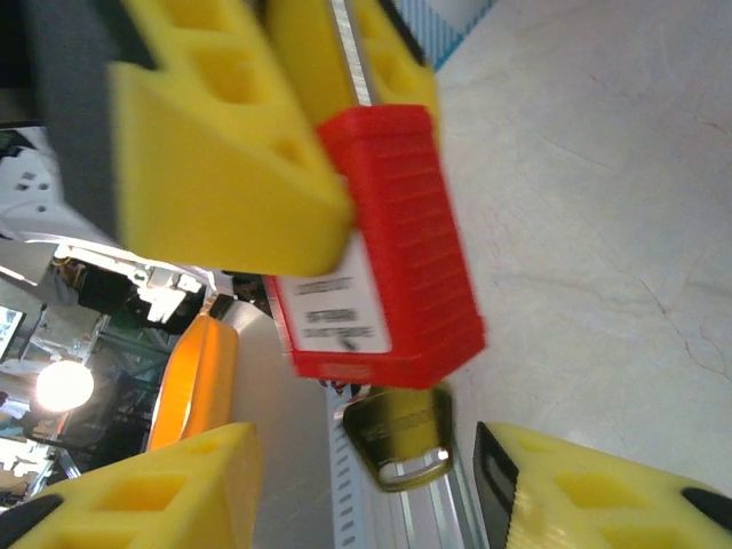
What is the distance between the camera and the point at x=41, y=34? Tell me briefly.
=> Maybe 71 millimeters.
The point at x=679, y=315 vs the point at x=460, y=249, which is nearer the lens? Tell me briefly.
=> Looks like the point at x=460, y=249.
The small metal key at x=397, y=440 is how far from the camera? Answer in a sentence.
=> The depth is 91 millimeters.
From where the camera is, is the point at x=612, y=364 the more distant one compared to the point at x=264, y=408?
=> no
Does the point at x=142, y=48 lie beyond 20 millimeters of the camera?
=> yes
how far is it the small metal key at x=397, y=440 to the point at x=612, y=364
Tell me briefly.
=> Best guess: 201 millimeters.
